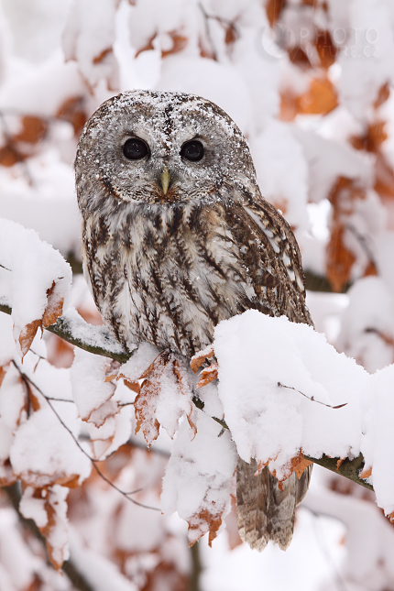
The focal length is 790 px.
Prompt: Out of the surface at (294,7) and the tawny owl, which one is the farther away?
Response: surface at (294,7)

Prompt: Which is farther out, the clump of snow on leaf at (200,477) or the surface at (278,440)?
Response: clump of snow on leaf at (200,477)

Prompt: Depth of the bare twig at (81,447) from the viewer? I need it in inches. A rough figure will do.
Response: 25

Prompt: So how far away from us is the surface at (244,388) in this picture? I need it in inches. A rough figure will do.
Response: 18

Prompt: How far off is the surface at (149,340) from whoever took this picture? I need it in inches. A rough figure will do.
Response: 24

Prompt: how far away is the clump of snow on leaf at (200,477) from the bare twig at (81,447)
I need it in inches. A rough figure will do.
Response: 4

